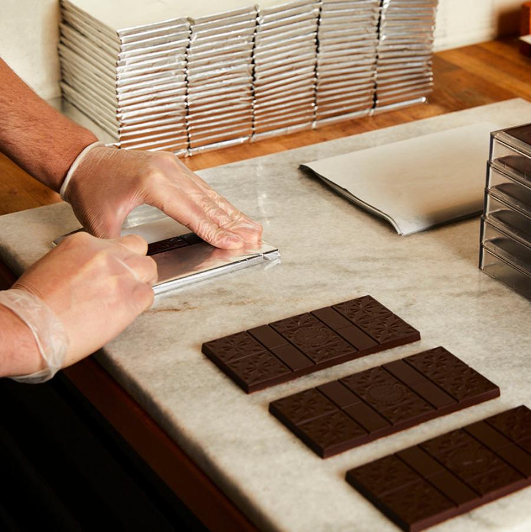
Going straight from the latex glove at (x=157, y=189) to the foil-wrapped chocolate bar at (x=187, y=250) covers 53mm.
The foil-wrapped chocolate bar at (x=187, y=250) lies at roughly 1087mm from the camera.
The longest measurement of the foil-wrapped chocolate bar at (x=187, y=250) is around 164mm.
